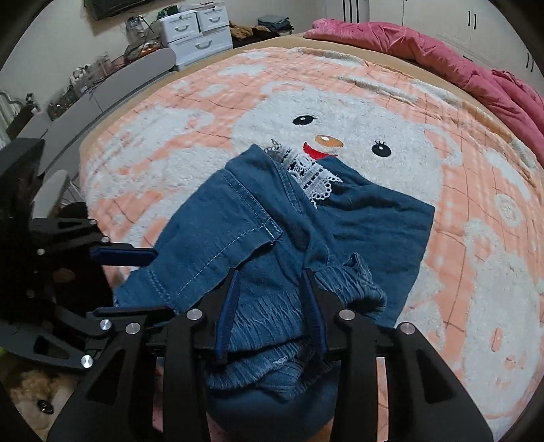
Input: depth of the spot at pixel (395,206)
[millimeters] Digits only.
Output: 143
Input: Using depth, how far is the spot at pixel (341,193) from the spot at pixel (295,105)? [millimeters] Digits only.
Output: 209
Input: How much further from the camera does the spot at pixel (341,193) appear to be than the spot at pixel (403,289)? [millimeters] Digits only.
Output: 39
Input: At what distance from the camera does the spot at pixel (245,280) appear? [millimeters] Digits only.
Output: 120
